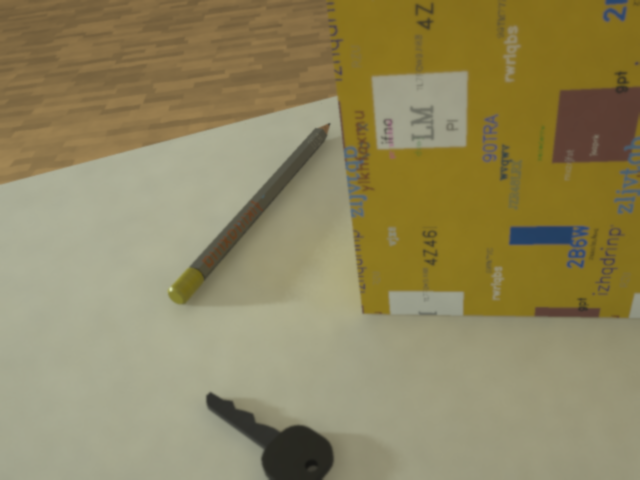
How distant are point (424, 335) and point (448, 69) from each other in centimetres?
9.7

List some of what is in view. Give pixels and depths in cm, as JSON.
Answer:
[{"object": "key", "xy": [278, 446], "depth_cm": 19.7}]

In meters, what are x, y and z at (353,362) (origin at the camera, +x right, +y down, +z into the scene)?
(0.012, 0.043, 0.225)

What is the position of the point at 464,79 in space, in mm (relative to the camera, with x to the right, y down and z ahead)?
(40, -45, 179)

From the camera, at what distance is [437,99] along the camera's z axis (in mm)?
184

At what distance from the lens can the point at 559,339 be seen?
22.2 cm

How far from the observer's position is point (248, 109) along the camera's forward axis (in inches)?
54.99

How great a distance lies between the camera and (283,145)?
0.352m

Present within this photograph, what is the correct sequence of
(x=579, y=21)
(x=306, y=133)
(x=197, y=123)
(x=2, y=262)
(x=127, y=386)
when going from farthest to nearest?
(x=197, y=123) → (x=306, y=133) → (x=2, y=262) → (x=127, y=386) → (x=579, y=21)

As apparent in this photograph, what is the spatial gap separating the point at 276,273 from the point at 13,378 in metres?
0.107

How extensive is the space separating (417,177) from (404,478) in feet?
0.296

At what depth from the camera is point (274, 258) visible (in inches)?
10.86

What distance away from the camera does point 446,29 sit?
17.1cm

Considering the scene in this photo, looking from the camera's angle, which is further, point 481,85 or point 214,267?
point 214,267

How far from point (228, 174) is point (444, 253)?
0.153m

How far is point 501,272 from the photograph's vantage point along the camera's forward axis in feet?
0.721

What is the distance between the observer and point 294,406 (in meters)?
0.213

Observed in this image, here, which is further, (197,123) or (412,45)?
(197,123)
